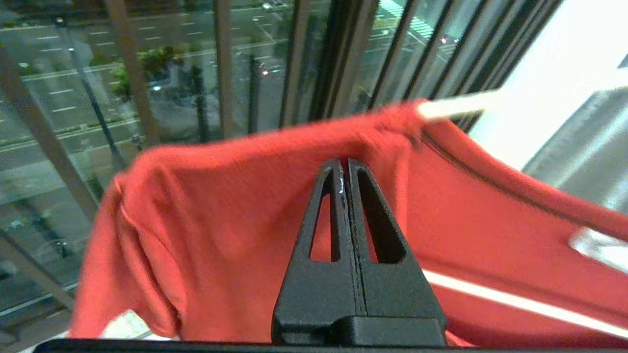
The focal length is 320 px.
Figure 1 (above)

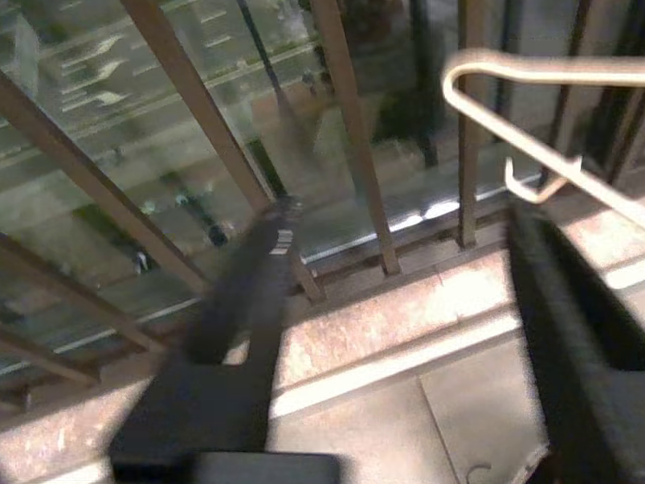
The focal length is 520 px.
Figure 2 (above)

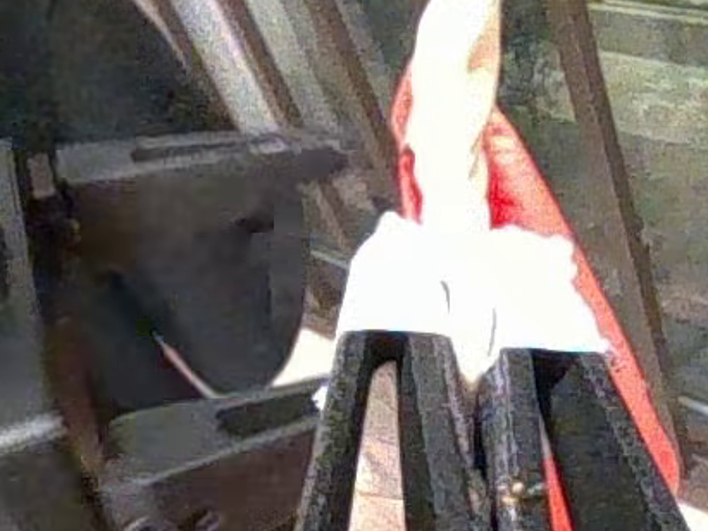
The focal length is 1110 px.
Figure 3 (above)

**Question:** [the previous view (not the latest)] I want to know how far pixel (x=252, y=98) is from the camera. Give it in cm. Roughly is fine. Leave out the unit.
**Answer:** 54

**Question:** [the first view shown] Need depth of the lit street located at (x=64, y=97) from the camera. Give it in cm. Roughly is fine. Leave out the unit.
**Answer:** 46

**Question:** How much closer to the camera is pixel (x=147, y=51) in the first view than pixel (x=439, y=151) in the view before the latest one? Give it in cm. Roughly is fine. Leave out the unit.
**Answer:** 22

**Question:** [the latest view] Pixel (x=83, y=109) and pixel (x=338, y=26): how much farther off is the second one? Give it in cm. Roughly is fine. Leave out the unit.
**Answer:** 50

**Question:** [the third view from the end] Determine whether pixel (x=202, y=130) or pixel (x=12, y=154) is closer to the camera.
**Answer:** pixel (x=12, y=154)

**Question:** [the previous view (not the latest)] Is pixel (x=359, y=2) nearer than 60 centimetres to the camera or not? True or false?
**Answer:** true

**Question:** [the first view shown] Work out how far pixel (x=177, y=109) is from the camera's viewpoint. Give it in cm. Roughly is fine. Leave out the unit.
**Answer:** 56

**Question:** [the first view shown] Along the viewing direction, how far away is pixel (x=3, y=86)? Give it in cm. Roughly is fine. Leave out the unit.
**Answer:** 41

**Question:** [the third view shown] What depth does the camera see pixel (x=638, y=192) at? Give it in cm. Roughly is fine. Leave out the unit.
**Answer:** 88

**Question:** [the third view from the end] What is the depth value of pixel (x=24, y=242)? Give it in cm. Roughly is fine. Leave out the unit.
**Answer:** 58

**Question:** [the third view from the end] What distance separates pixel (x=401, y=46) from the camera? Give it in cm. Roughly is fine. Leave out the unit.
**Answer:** 69

